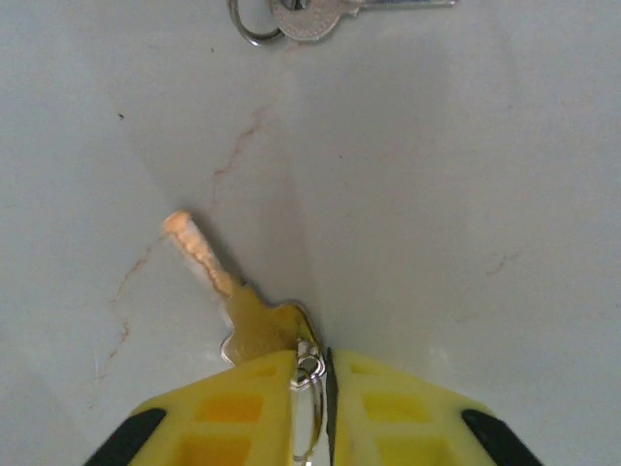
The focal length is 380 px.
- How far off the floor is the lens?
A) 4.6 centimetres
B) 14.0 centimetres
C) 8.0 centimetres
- C
